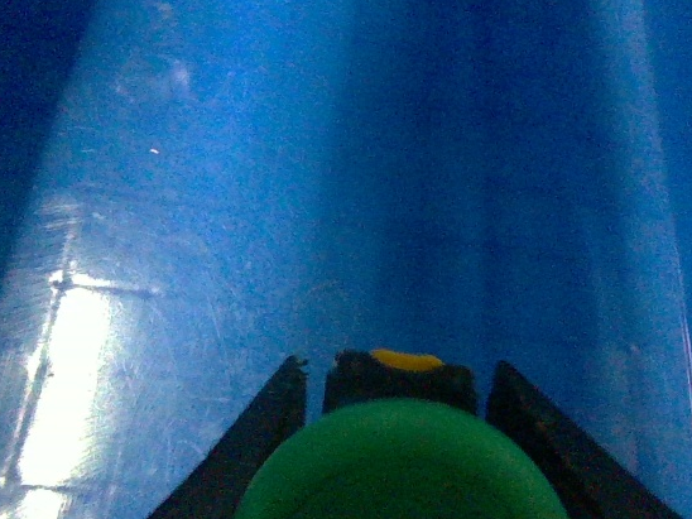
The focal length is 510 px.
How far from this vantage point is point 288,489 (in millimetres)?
62

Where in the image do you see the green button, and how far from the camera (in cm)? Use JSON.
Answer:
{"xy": [403, 475], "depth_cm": 6.4}

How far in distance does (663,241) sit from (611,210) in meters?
0.027

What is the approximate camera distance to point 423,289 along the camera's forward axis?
207 millimetres

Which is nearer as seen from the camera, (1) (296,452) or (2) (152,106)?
(1) (296,452)

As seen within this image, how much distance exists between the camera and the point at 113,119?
0.205m

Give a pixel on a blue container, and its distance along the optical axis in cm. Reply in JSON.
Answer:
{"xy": [313, 172], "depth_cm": 21.3}

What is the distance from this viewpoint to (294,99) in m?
0.221

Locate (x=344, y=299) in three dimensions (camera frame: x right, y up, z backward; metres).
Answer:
(-0.001, -0.016, -0.199)

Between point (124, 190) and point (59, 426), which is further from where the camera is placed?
point (124, 190)

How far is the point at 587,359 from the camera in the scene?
0.210m

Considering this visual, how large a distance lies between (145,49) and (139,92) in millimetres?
21

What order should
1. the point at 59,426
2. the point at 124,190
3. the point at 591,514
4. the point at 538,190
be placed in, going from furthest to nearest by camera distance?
the point at 538,190 > the point at 124,190 > the point at 59,426 > the point at 591,514

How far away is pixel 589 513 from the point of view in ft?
0.207

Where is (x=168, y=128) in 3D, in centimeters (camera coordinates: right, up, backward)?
(-7.3, 5.4, -20.8)

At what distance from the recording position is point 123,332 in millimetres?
182

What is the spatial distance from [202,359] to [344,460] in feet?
0.429

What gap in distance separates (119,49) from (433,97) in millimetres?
139

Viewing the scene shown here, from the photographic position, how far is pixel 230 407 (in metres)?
0.182
